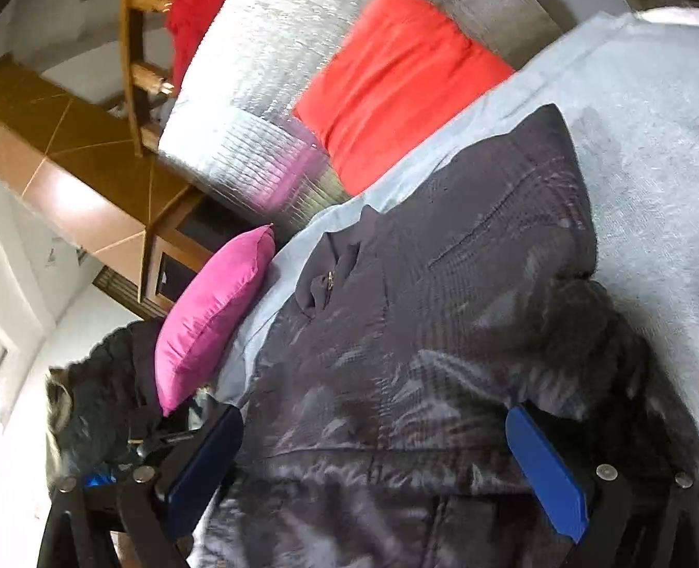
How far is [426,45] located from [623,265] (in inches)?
18.74

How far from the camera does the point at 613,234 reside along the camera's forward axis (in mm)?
136

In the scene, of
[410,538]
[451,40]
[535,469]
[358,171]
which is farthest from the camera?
[358,171]

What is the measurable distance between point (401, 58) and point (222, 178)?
628 mm

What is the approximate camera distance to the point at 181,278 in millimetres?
920

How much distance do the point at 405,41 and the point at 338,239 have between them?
375mm

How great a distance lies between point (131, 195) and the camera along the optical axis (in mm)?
789

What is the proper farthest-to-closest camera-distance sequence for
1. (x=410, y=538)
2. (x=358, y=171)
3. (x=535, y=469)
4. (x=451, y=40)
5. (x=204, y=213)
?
(x=204, y=213) > (x=358, y=171) > (x=451, y=40) > (x=410, y=538) > (x=535, y=469)

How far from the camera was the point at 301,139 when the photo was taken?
74.8 cm

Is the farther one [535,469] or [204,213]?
[204,213]

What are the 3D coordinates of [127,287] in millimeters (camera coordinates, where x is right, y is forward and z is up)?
(-2955, 3503, 20)

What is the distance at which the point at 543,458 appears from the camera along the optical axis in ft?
0.223

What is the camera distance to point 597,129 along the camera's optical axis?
173 millimetres

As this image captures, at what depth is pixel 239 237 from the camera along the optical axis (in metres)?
0.633

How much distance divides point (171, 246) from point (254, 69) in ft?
1.758

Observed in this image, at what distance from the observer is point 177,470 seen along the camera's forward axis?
67 millimetres

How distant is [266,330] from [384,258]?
0.935 feet

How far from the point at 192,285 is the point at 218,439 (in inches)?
22.80

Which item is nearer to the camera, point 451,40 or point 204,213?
point 451,40

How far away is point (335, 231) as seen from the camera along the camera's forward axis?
45.8 cm

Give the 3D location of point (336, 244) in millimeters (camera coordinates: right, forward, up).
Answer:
(-18, 427, 53)

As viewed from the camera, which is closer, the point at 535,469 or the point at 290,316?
the point at 535,469

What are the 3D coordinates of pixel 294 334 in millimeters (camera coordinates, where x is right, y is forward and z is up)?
(-71, 401, -64)
